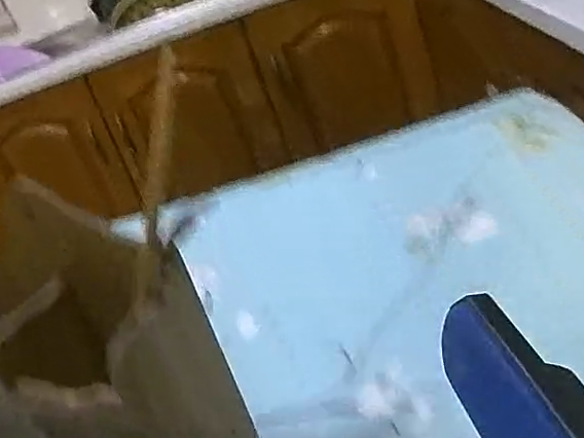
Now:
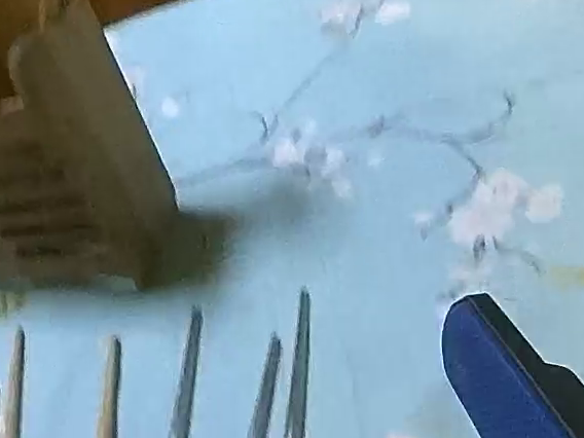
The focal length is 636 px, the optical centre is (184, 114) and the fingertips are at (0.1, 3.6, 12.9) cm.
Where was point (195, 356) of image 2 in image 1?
out of view
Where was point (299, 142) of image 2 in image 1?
[386, 389]
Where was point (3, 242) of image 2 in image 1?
out of view
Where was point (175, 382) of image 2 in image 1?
out of view
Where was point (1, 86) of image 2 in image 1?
[93, 365]
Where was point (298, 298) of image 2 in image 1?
out of view
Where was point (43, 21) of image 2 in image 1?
[141, 298]
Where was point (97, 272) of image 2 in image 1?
out of view
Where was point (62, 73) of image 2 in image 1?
[162, 365]
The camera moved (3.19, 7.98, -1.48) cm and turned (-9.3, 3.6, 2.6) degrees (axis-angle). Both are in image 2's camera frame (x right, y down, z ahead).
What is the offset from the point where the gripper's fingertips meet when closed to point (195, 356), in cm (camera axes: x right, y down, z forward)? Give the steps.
Match in image 1: out of view, so can't triangulate
Depth ~ 26.3 cm
Right of the camera ~ 0.5 cm
Down from the camera ~ 10.6 cm
From the fingertips = (right, down, depth) - fingertips = (0.5, 10.6, 26.3) - (0.1, 3.6, 12.9) = (0.4, 7.0, 13.4) cm
Between the fingers? no
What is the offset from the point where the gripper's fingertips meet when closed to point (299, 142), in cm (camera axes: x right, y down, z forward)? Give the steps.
Match in image 1: (386, 389)
Lens distortion: too large to triangulate
Depth ~ 36.4 cm
Right of the camera = (x - centre x) * depth / focal length = (299 - 184) * 36.4 / 636 = 6.6 cm
Down from the camera = (y - centre y) * depth / focal length = (142 - 114) * 36.4 / 636 = 1.6 cm
From the fingertips = (right, down, depth) - fingertips = (6.6, 1.6, 36.4) - (0.1, 3.6, 12.9) = (6.5, -2.0, 23.5) cm
Between the fingers? no
